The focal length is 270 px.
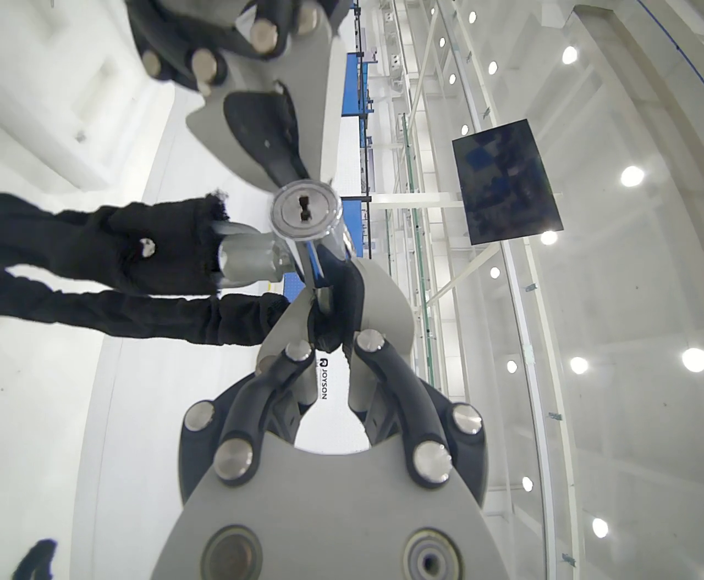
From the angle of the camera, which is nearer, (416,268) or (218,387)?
(218,387)

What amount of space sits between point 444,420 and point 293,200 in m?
0.075

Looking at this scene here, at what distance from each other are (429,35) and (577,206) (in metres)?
4.447

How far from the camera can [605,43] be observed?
2.991 m

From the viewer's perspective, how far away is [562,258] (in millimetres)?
3477

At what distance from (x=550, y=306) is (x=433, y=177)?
2.649m

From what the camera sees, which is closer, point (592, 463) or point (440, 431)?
point (440, 431)

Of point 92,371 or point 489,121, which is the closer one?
point 92,371

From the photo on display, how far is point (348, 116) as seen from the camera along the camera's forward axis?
3.291m

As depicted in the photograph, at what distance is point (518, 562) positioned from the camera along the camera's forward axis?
3351mm

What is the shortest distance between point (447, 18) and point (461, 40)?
85.9 cm

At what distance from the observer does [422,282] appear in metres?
4.932

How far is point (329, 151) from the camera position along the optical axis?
96 millimetres

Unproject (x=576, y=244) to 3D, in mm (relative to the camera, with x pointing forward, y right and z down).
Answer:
(3394, 2948, -491)

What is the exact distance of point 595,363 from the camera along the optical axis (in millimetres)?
3131

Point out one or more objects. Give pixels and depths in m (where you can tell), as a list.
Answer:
- black sleeved cable (110, 319)
- keyhole (304, 208): 0.076 m

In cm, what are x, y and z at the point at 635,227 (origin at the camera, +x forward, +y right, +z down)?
(298.0, 339.3, -64.7)

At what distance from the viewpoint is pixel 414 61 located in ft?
16.971
